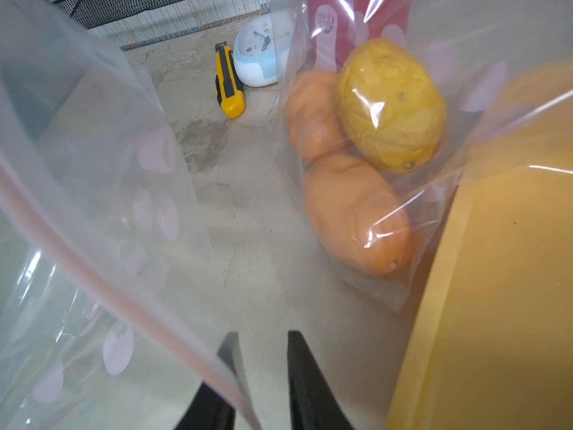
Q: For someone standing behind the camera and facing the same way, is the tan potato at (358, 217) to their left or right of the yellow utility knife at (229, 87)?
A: right
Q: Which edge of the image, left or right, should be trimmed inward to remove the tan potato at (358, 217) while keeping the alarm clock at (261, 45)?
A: right
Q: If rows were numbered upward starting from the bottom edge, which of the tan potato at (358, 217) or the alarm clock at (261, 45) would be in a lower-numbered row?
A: the tan potato
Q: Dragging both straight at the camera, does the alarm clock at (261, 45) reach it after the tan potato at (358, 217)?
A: yes
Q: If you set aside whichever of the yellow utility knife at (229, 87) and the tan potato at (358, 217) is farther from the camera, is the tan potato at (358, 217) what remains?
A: yes
